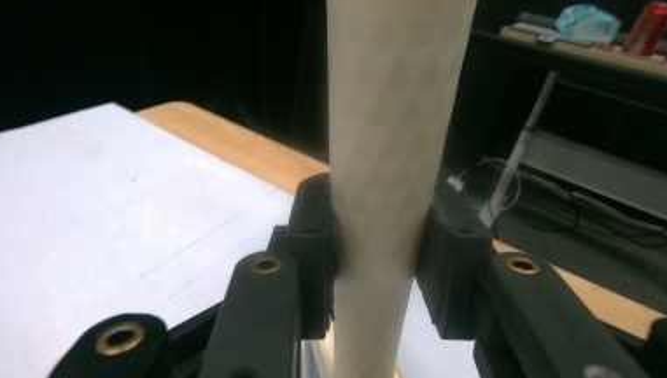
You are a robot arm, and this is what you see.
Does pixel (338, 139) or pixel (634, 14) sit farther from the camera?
pixel (634, 14)

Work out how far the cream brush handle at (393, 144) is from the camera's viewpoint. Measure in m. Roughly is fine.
0.07

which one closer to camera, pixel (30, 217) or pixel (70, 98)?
pixel (30, 217)

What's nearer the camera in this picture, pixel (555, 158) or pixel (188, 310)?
pixel (188, 310)

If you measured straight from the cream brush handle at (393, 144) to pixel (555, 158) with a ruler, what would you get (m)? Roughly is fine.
1.56

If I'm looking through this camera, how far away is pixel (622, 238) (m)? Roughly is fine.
1.54

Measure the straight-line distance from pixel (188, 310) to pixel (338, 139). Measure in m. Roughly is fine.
0.22

